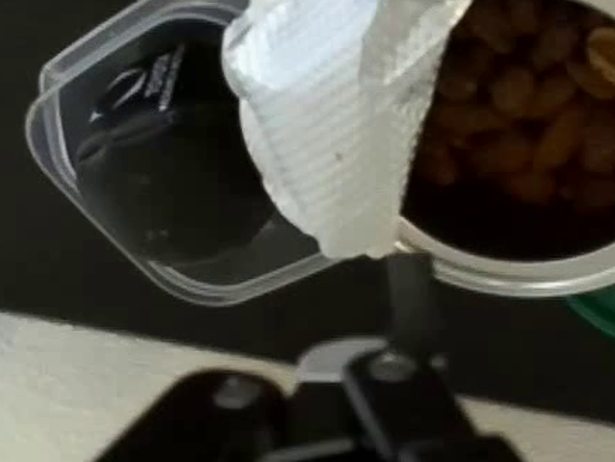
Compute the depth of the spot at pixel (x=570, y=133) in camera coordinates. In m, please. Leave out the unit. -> 0.24
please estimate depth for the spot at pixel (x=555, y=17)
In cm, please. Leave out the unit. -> 22
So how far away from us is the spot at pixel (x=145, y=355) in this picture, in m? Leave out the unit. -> 0.41
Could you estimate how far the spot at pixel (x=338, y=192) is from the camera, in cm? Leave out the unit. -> 22
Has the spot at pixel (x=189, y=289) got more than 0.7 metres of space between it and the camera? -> no
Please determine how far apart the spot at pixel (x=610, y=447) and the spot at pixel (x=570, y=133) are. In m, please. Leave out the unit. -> 0.16
